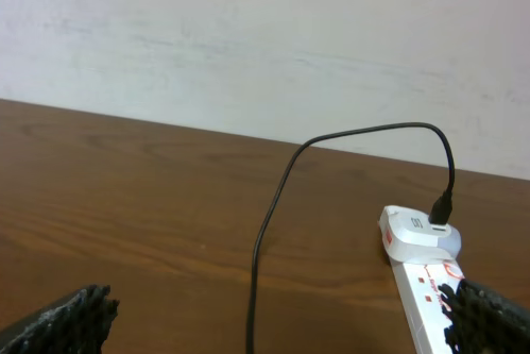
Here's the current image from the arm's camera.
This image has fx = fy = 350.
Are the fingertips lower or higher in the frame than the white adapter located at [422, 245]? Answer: lower
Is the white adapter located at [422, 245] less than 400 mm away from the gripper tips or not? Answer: yes
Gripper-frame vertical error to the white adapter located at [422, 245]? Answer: down 109 mm
